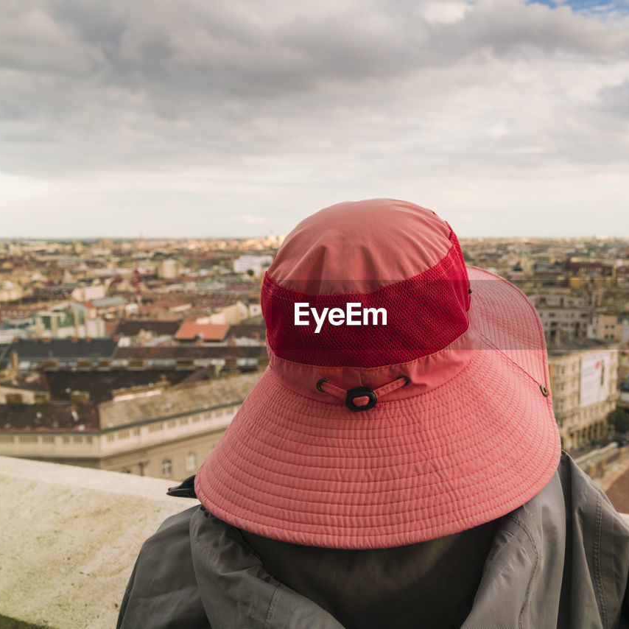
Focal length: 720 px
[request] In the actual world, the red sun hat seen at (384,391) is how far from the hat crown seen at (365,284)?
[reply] 0.095 meters
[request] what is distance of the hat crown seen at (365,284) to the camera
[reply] 0.624 meters
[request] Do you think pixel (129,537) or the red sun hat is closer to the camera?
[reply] the red sun hat
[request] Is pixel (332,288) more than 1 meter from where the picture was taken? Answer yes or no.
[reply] no
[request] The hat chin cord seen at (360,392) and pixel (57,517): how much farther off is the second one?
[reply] 0.207 meters
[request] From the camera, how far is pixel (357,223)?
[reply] 0.634 meters
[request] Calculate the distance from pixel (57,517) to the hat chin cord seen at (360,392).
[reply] 0.452 meters
